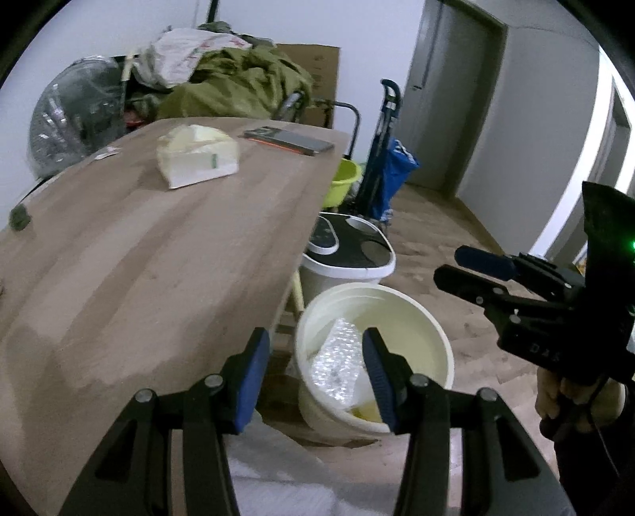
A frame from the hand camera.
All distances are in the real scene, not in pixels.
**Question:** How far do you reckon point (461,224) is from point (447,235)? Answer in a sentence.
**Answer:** My estimate is 0.392 m.

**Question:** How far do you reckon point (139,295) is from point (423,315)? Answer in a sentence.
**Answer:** My estimate is 0.379 m.

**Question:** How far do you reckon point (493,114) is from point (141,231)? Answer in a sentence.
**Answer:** My estimate is 2.841 m.

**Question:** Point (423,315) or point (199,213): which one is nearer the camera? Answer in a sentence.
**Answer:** Point (199,213) is in front.

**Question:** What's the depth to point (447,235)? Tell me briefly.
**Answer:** 1.747 m from the camera.

